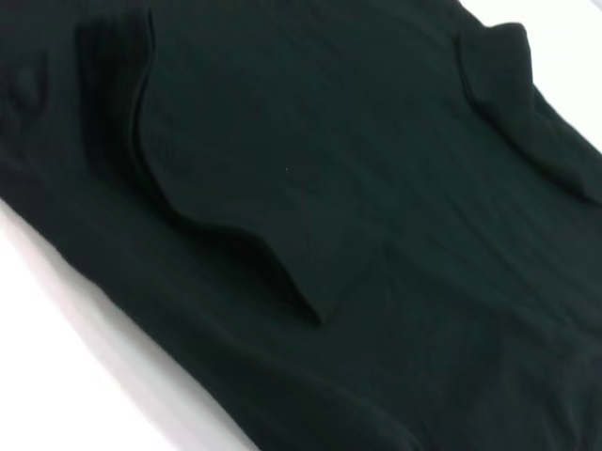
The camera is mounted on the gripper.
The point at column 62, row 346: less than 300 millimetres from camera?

Yes

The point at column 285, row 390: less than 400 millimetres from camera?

Yes

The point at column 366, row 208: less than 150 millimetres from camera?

No

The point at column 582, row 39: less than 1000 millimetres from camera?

Yes

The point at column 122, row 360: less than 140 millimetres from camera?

No

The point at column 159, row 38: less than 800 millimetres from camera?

Yes

